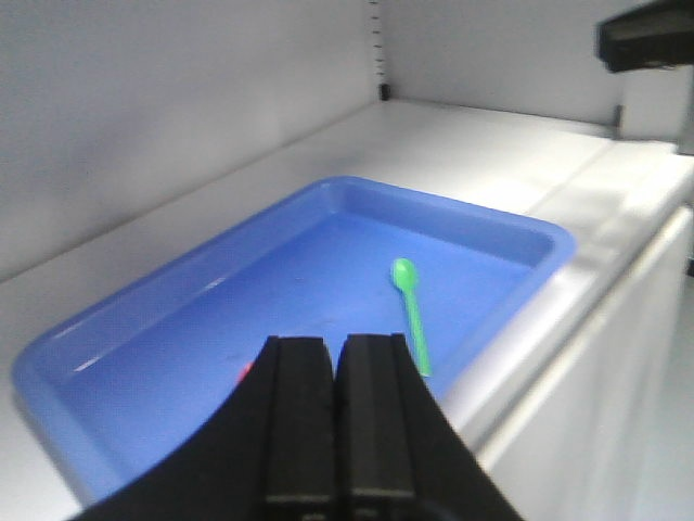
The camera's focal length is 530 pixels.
3D dist the spot at pixel 341,380 to the spot at pixel 676,393	1277mm
3D dist the spot at pixel 204,468 to the spot at pixel 86,43	556mm
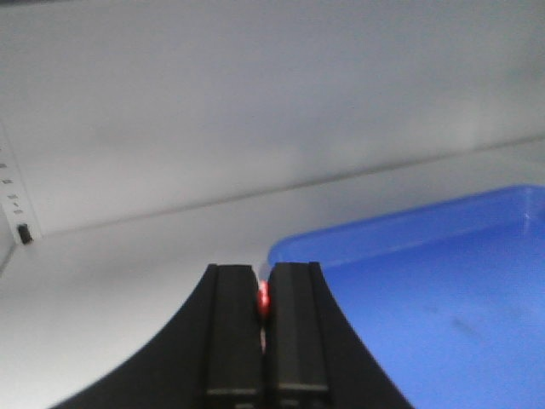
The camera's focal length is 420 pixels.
3D dist the spot at pixel 540,336 to the spot at pixel 300,136	366mm
3D dist the spot at pixel 97,130 to the spot at pixel 426,122	462mm
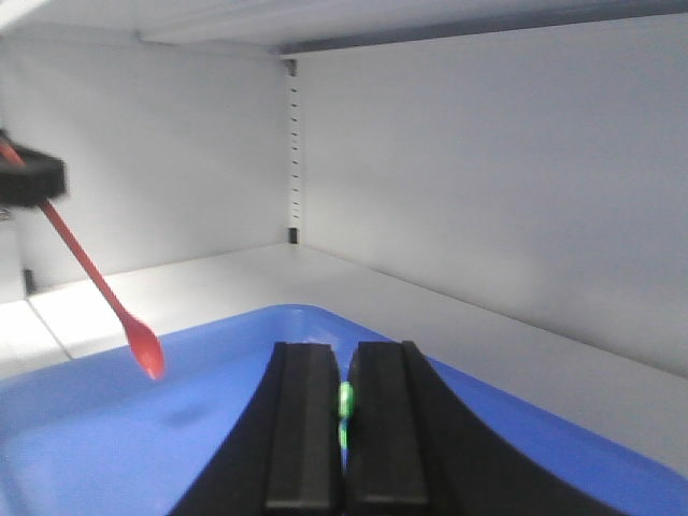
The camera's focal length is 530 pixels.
3D dist the spot at pixel 675,41 to the spot at pixel 640,285	189mm
3D dist the spot at pixel 412,338 to the spot at pixel 472,43	290mm
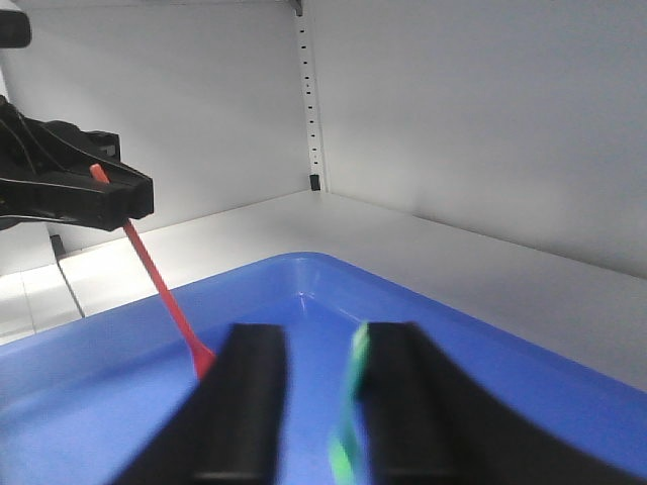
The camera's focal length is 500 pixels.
3D dist the spot at pixel 387,39 to the spot at pixel 273,33	177mm
3D dist the spot at pixel 220,205 to the spot at pixel 327,368	404mm
